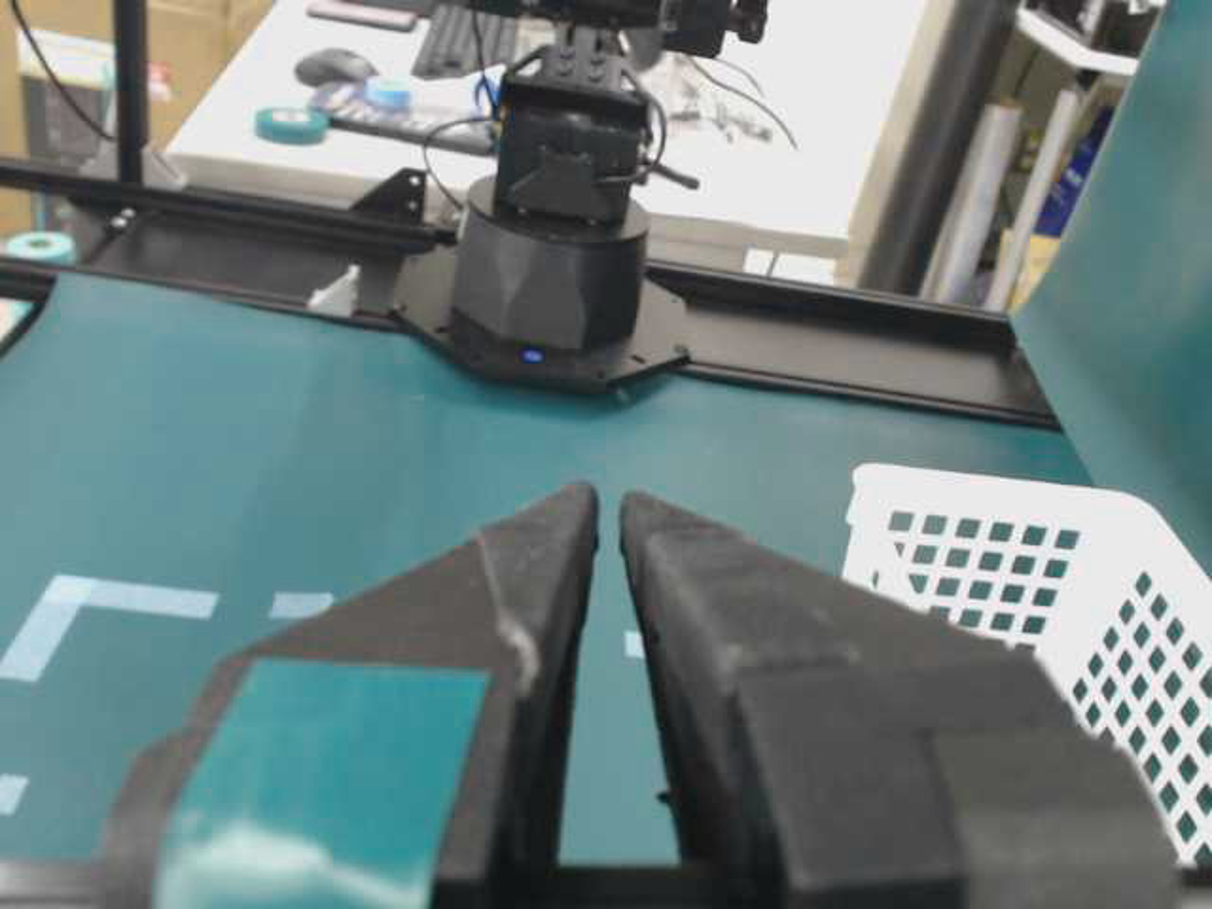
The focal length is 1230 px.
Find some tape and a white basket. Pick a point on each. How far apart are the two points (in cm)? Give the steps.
Tape: at (279, 124), depth ≈ 120.9 cm
White basket: at (1074, 576), depth ≈ 55.5 cm
Gap in the image plane ≈ 65.8 cm
Depth gap = 120.9 − 55.5 = 65.4 cm
Straight-line distance = √(gap in the image plane² + depth gap²) = √(65.8² + 65.4²) = 92.8 cm
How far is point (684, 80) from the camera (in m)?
1.686
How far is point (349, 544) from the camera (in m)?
0.621
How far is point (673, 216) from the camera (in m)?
1.275
